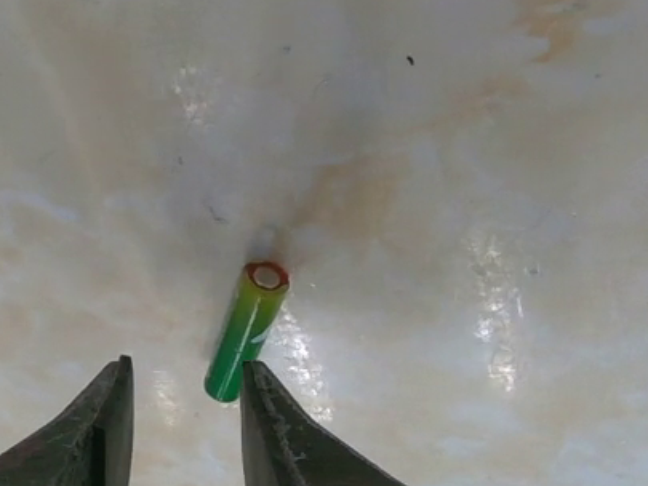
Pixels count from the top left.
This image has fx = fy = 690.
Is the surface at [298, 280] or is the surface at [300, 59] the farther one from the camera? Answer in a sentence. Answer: Seen from the camera, of the surface at [298, 280] and the surface at [300, 59] the further one is the surface at [298, 280].
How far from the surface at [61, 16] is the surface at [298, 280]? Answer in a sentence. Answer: Taking depth into account, the surface at [298, 280] and the surface at [61, 16] are 0.072 m apart.
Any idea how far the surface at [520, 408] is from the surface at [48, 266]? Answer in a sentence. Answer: The segment joining the surface at [520, 408] and the surface at [48, 266] has a length of 0.117 m.
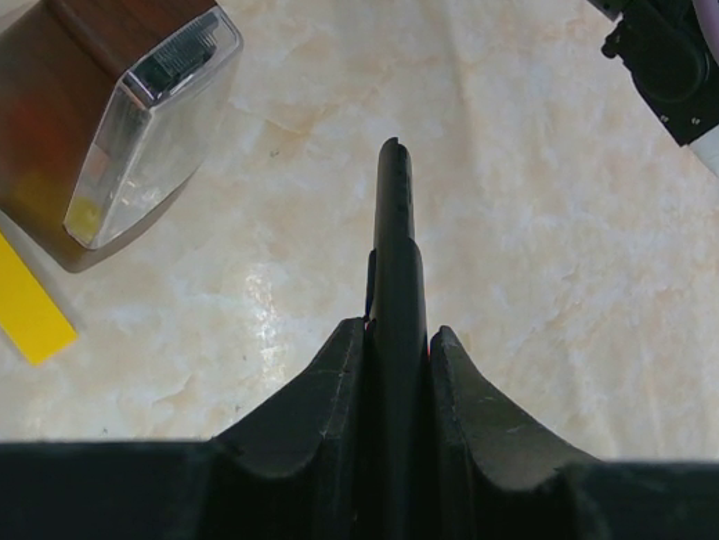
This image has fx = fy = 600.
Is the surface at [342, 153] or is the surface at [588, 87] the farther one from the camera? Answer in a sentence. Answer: Seen from the camera, of the surface at [342, 153] and the surface at [588, 87] the further one is the surface at [588, 87].
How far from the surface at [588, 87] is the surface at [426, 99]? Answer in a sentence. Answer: Taking depth into account, the surface at [426, 99] and the surface at [588, 87] are 0.194 m apart.
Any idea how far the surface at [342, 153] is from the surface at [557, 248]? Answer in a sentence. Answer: The segment joining the surface at [342, 153] and the surface at [557, 248] has a length of 0.225 m.
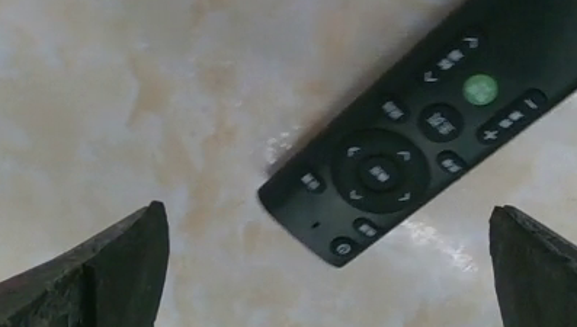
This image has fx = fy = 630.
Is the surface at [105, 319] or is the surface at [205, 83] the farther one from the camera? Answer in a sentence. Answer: Seen from the camera, of the surface at [105, 319] and the surface at [205, 83] the further one is the surface at [205, 83].
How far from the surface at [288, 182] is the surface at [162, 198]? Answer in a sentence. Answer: Taking depth into account, the surface at [162, 198] and the surface at [288, 182] are 0.055 m apart.
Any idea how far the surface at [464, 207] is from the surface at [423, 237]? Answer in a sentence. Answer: The segment joining the surface at [464, 207] and the surface at [423, 237] has a length of 0.019 m.
